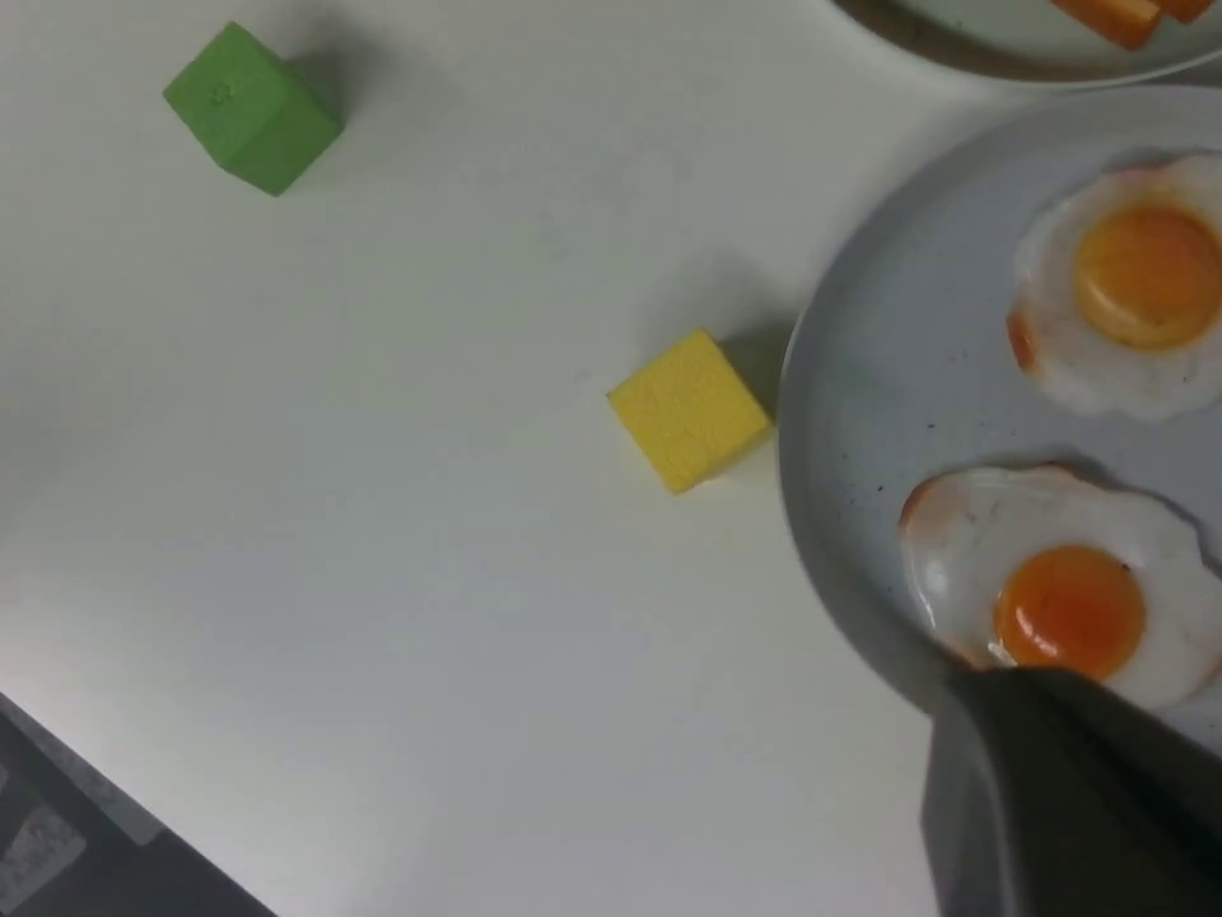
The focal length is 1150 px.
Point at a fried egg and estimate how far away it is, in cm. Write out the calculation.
Location: (1183, 263)
Endpoints: (1175, 161), (1175, 414)
Size in pixels = 414 − 161 = 253 px
True size ≈ 7.1 cm
Distance = focal length × true size / size in pixels = 1150 × 7.1 / 253 = 32.3 cm
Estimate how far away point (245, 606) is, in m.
0.414
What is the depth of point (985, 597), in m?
0.337
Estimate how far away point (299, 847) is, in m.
0.403
